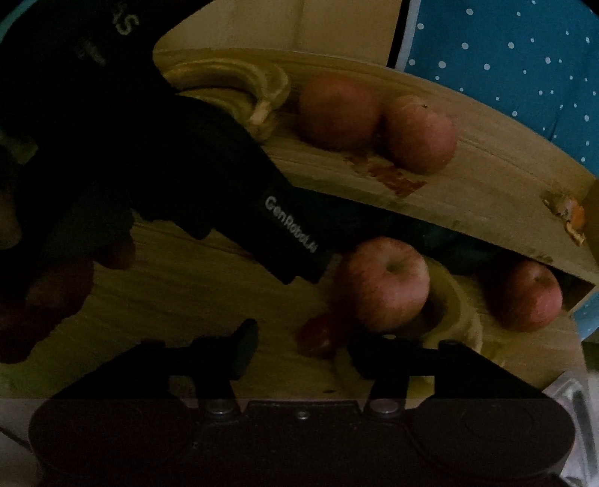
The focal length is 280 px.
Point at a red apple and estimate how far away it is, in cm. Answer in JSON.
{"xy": [381, 281], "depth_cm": 16.0}
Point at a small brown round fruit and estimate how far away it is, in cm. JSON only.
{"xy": [340, 109], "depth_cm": 18.3}
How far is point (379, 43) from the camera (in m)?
0.20
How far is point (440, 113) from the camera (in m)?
0.18
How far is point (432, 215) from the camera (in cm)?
18.9
